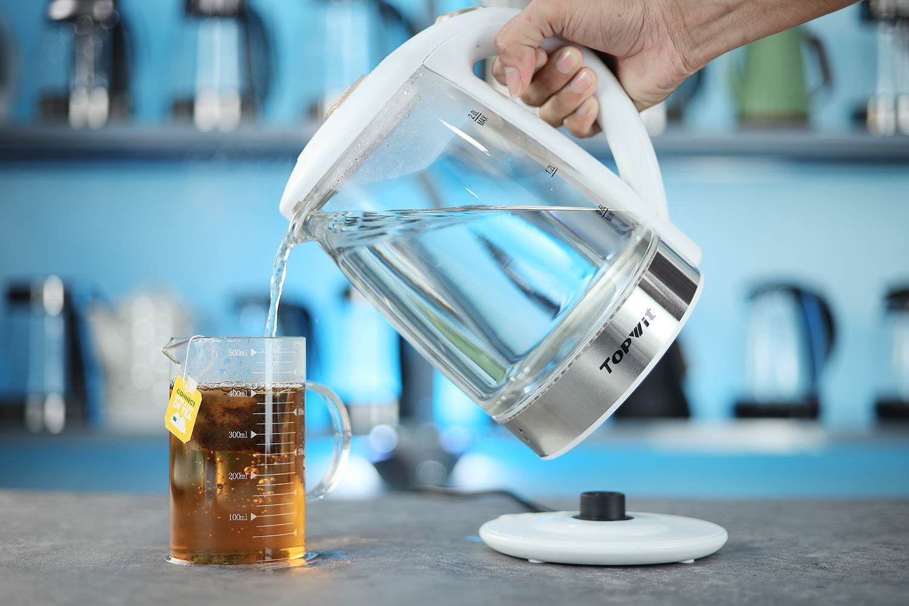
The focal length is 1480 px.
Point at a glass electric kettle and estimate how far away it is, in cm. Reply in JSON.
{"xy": [499, 234], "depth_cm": 81.9}
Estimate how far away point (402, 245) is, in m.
0.826
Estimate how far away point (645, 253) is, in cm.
84.8
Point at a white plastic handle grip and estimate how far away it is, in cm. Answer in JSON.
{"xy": [607, 96], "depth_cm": 90.6}
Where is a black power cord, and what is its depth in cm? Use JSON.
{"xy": [477, 495], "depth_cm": 104.7}
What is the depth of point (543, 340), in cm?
83.2
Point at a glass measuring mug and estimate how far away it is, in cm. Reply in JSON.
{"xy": [245, 451], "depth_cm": 79.9}
